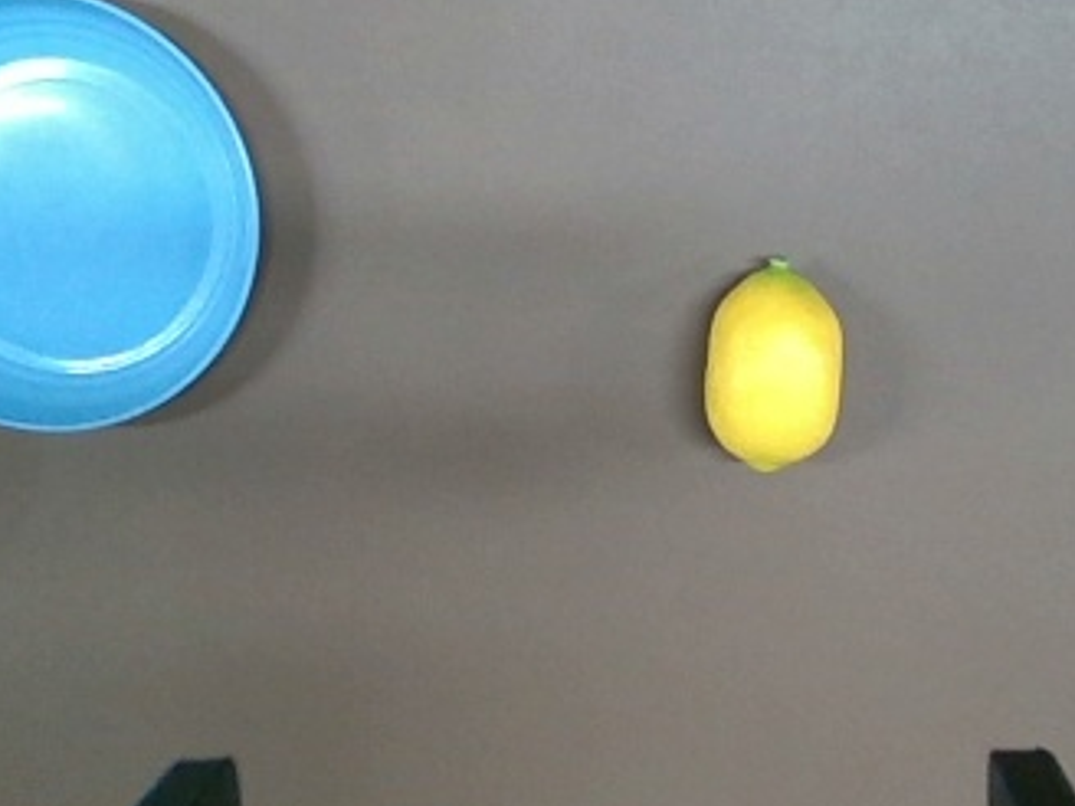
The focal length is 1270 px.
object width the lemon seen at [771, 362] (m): 0.057
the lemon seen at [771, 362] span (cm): 9.0
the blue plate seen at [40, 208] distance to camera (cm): 57.5
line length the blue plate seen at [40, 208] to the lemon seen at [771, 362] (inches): 13.4
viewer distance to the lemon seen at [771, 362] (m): 0.523
